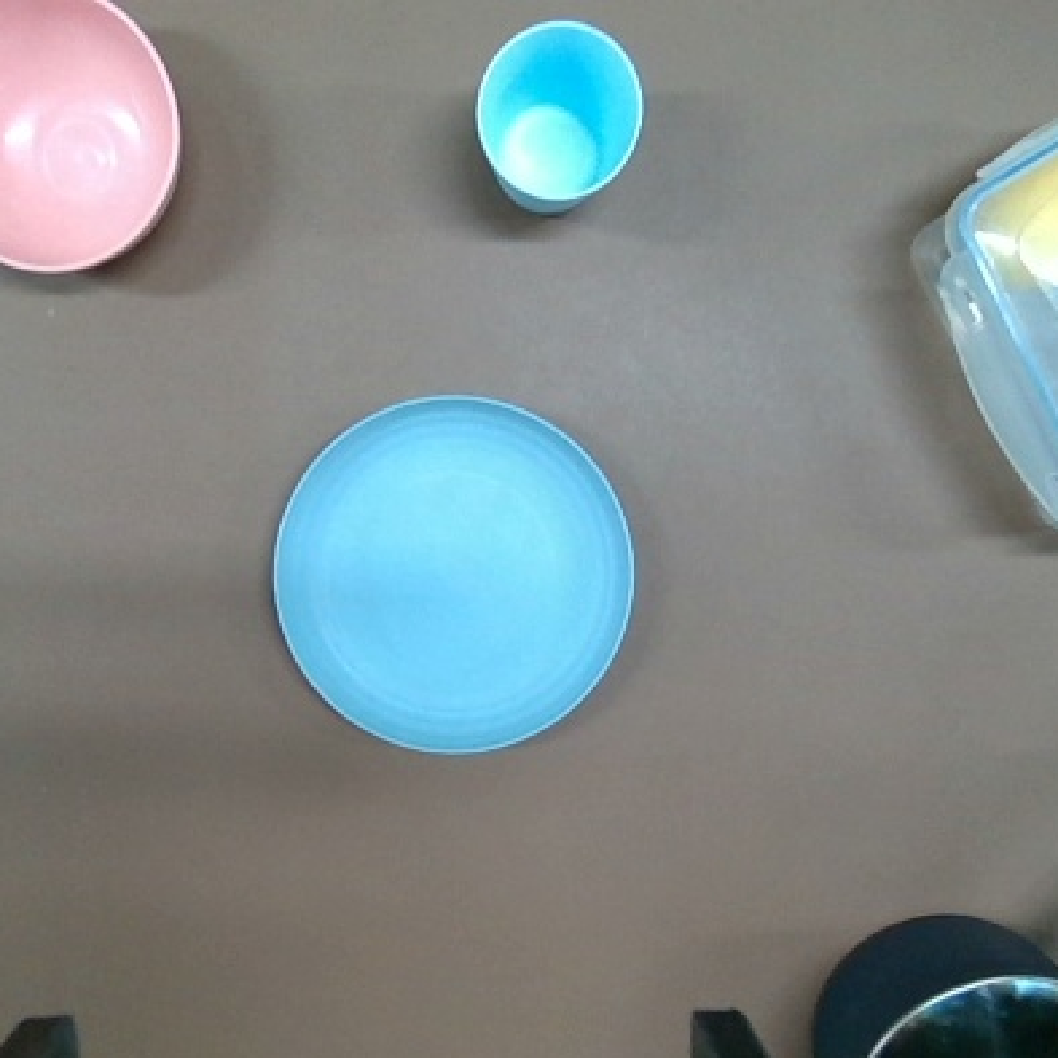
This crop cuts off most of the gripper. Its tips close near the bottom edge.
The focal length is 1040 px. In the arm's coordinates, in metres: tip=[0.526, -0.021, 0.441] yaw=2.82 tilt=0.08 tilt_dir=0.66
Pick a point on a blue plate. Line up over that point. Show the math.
Blue plate: pixel (455, 570)
Going straight down, the gripper lands at: (467, 611)
Gap right in the picture ~ -0.007 m
Gap up in the picture ~ 0.024 m
Picture right, in the arm's axes = (cos(yaw), sin(yaw)) = (cos(2.82), sin(2.82)) = (-0.949, 0.316)
Picture up, in the arm's axes = (-sin(yaw), cos(yaw)) = (-0.316, -0.949)
Move = gap right * picture right + gap up * picture up = -0.007 * (-0.949, 0.316) + 0.024 * (-0.316, -0.949) = (-0.001, -0.025) m
Goal = tip + move = (0.526, -0.021) + (-0.001, -0.025) = (0.525, -0.046) m
Distance to move = sqrt((-0.001)**2 + (-0.025)**2) = 0.025 m
Lined up already (within 0.02 m)? 0.025 >= 0.02, so no
